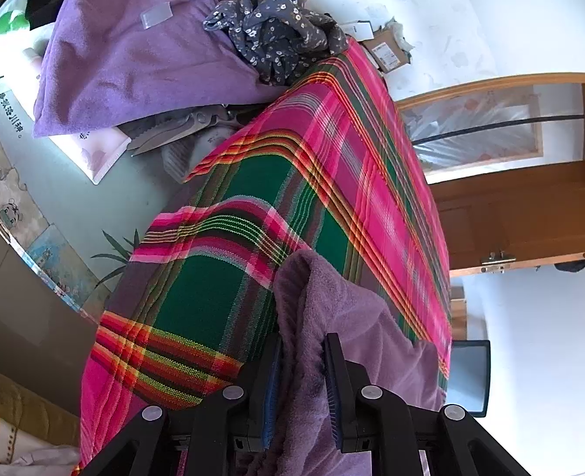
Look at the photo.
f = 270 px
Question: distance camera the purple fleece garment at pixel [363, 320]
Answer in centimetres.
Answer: ~16.0 cm

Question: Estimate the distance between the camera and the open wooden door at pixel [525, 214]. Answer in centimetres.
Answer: ~112.2 cm

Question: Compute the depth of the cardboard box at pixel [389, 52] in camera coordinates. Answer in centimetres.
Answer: ~94.5 cm

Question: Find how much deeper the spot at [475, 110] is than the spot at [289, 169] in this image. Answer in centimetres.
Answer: ~115.0 cm

